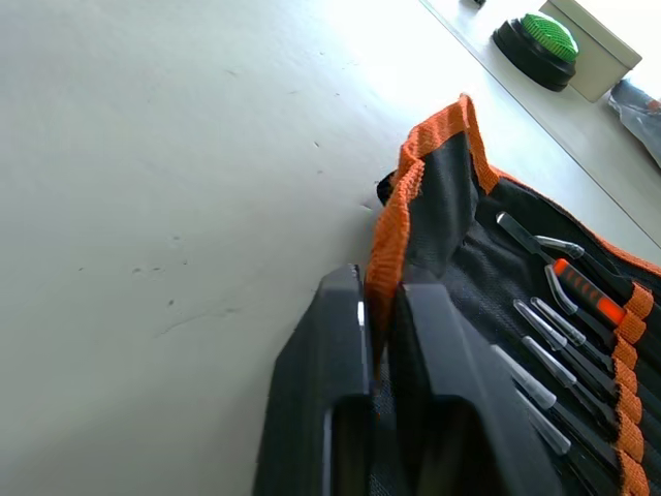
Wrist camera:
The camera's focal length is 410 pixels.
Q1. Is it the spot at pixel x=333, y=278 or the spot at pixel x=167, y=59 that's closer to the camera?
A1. The spot at pixel x=333, y=278 is nearer.

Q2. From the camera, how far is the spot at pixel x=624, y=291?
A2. It's roughly 187 mm from the lens.

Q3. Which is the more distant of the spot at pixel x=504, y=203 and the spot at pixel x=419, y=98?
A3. The spot at pixel x=419, y=98 is farther.

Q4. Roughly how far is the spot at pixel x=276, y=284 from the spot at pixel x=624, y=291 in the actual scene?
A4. Roughly 169 mm.

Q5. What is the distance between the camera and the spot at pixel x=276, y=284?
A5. Depth: 117 mm.

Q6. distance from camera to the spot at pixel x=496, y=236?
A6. Around 184 mm.

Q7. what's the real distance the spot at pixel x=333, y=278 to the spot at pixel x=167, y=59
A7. Around 119 mm.

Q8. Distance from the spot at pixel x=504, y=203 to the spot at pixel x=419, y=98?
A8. Around 77 mm, point to point.

